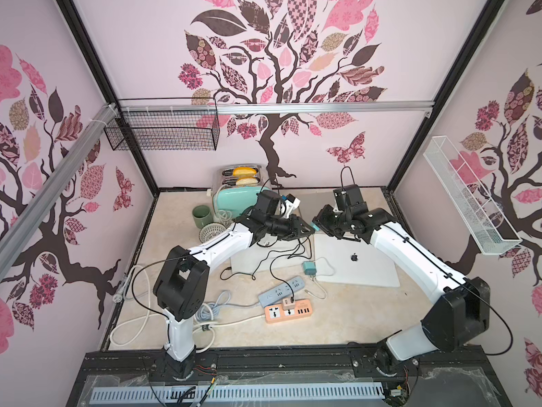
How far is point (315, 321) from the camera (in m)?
0.840
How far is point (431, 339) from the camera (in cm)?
48.0
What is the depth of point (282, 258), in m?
0.969
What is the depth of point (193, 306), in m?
0.512
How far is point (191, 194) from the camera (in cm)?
123.8
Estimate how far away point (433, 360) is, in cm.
77.1
